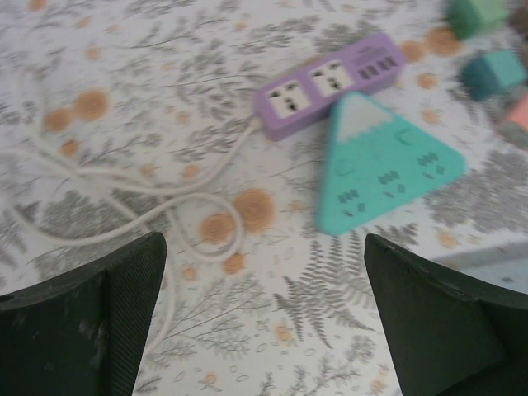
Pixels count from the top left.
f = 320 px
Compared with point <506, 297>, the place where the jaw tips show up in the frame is higher.
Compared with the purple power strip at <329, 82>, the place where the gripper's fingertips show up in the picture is lower.
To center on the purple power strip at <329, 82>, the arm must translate right.
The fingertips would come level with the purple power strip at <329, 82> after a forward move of 0.22 m.
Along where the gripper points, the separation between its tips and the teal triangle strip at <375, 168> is 0.13 m.
